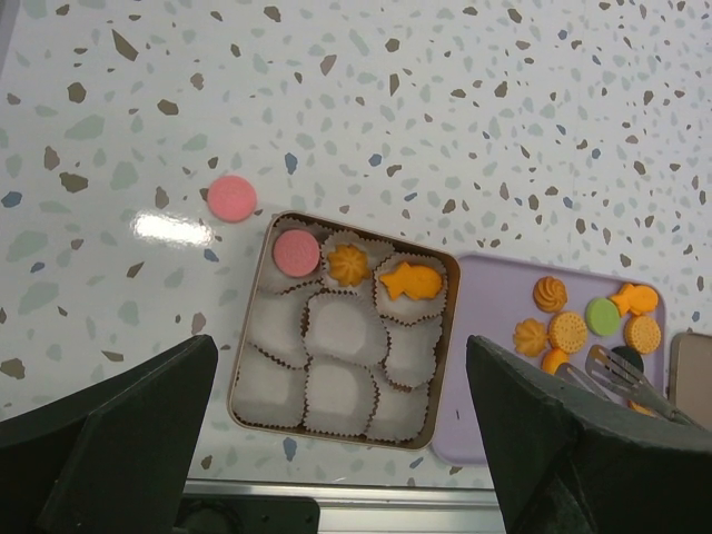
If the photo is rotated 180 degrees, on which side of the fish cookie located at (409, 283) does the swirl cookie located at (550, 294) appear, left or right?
Left.

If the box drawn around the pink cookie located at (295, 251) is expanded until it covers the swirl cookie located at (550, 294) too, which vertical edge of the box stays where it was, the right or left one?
Left.

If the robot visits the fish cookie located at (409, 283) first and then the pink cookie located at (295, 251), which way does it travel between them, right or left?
Left.

